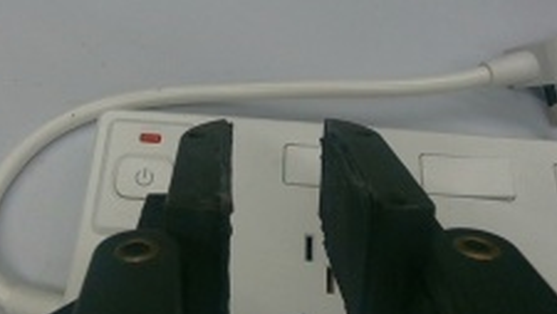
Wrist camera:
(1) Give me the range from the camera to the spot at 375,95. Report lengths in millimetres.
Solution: around 198 millimetres
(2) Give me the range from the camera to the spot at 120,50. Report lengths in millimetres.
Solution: around 213 millimetres
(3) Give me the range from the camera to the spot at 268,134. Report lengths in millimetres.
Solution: around 178 millimetres
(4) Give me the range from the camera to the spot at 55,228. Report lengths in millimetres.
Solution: around 183 millimetres
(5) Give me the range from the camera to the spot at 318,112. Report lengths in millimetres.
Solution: around 212 millimetres
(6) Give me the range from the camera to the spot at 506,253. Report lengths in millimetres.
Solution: around 72 millimetres
